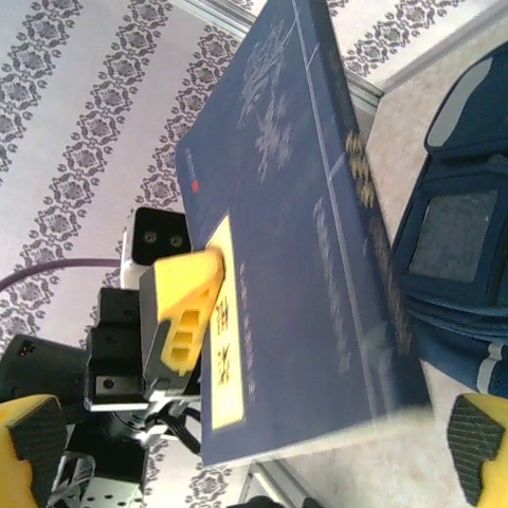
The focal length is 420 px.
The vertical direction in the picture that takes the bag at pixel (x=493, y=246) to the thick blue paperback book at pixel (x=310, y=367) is down.
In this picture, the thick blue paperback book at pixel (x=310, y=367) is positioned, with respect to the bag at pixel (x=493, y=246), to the left.
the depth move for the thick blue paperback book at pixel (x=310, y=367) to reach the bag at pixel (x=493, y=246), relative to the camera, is farther
